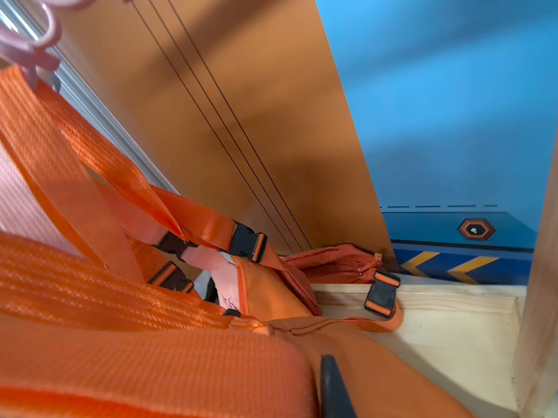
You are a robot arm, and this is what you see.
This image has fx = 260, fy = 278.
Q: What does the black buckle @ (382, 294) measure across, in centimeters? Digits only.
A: 4.2
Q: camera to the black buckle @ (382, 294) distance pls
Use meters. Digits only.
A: 0.406
